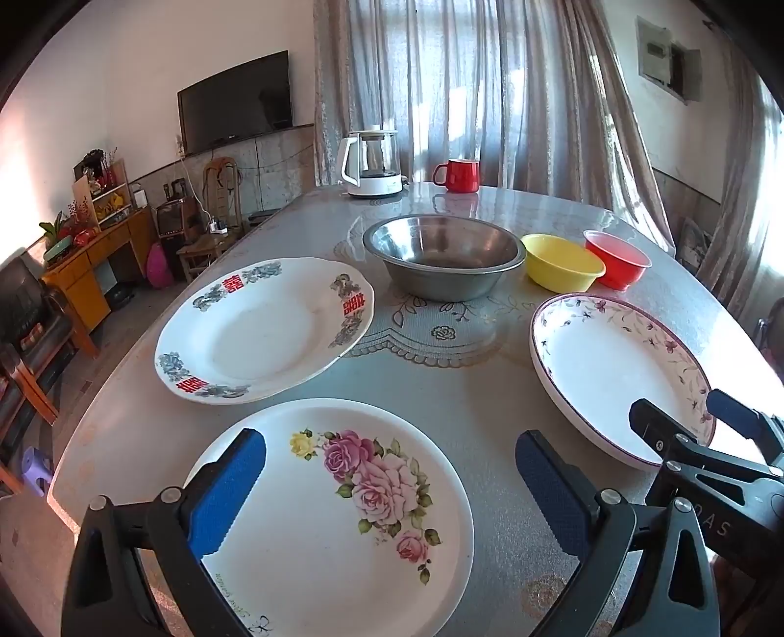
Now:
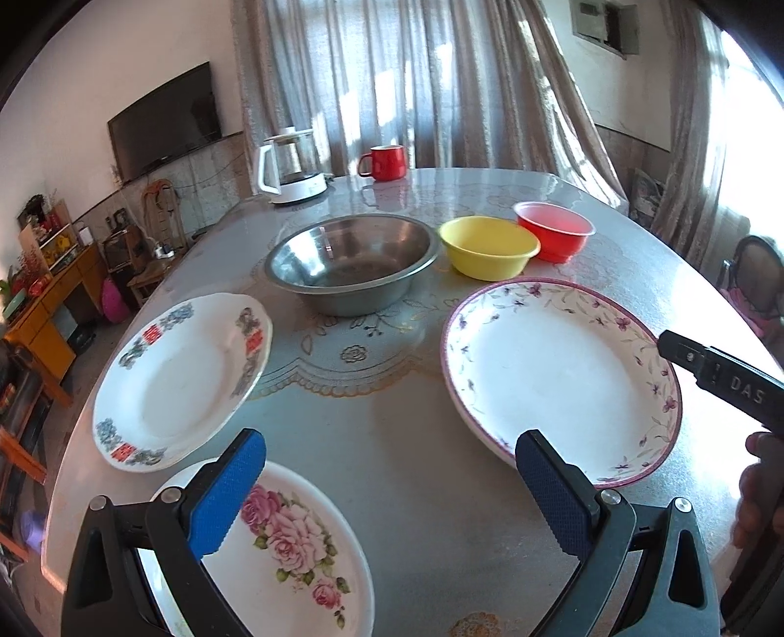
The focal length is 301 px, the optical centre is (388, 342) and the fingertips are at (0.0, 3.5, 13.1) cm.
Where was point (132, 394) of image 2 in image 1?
[203, 335]
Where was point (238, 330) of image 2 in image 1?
[333, 292]
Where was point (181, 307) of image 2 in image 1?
[268, 264]
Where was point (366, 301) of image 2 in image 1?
[456, 289]
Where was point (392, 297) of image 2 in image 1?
[478, 291]
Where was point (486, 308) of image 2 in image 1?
[562, 313]
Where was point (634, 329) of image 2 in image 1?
[680, 352]
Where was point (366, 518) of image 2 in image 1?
[460, 472]
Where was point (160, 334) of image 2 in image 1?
[242, 285]
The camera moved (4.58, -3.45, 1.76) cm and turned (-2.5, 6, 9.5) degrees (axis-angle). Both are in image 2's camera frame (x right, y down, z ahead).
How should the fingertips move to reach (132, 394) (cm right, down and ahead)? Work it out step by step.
In image 1: (203, 335)
Lens distortion: too large to triangulate
Estimated depth: about 20.0 cm
Right of the camera: about -23.8 cm
Down from the camera: about 4.9 cm
Offset = (right, down, depth) - fingertips = (-23.8, 4.9, 20.0) - (0.0, 3.5, 13.1) = (-23.8, 1.4, 6.9) cm
If I closed now, would that point be between the fingertips? no
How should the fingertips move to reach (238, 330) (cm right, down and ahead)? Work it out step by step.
In image 1: (333, 292)
Lens distortion: too large to triangulate
Estimated depth: about 23.4 cm
Right of the camera: about -12.8 cm
Down from the camera: about -1.0 cm
Offset = (right, down, depth) - fingertips = (-12.8, -1.0, 23.4) - (0.0, 3.5, 13.1) = (-12.8, -4.5, 10.3) cm
If I closed now, would that point be between the fingertips? no
